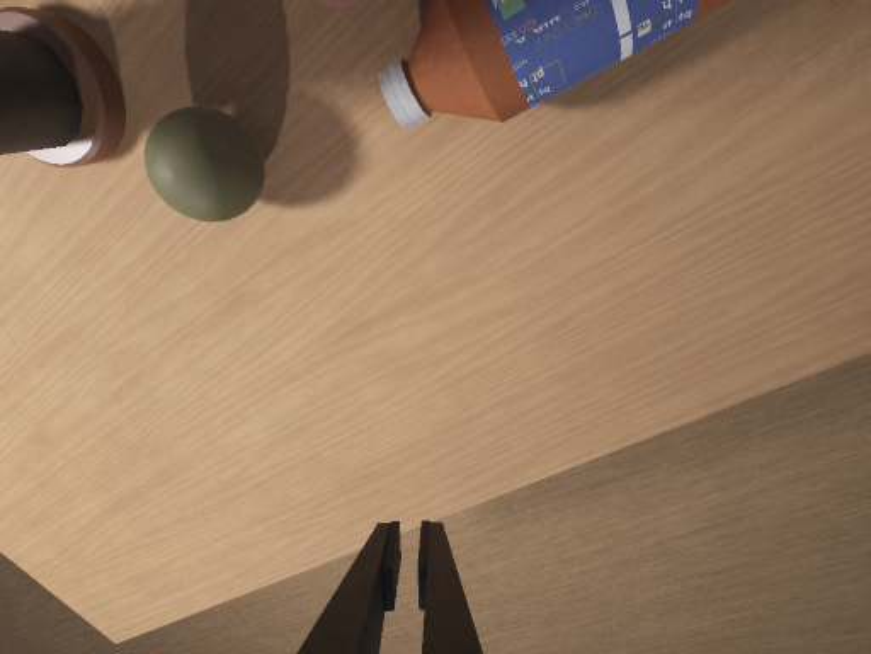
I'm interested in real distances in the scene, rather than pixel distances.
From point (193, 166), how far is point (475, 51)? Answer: Approximately 0.16 m.
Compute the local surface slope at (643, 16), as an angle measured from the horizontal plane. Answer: Approximately 42 deg.
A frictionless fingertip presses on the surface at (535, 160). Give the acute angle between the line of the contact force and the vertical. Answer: Approximately 0 deg.
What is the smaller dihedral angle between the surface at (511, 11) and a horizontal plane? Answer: Approximately 6 deg.
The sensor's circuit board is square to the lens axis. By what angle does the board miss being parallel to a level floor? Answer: Approximately 29 deg.
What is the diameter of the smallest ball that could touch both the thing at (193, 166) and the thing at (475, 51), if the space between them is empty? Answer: Approximately 0.09 m.
